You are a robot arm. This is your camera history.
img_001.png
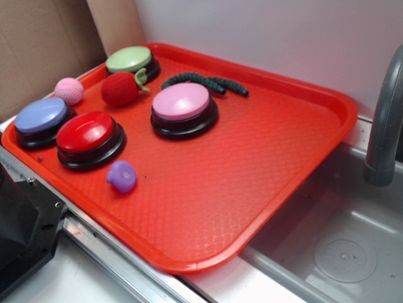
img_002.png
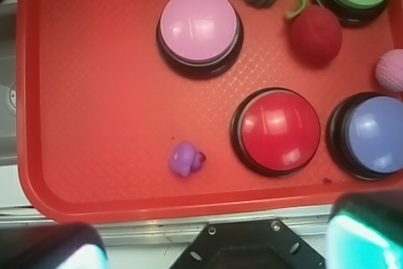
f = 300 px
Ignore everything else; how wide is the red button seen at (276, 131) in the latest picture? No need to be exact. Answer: 3 inches
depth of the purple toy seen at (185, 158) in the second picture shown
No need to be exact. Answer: 11 inches
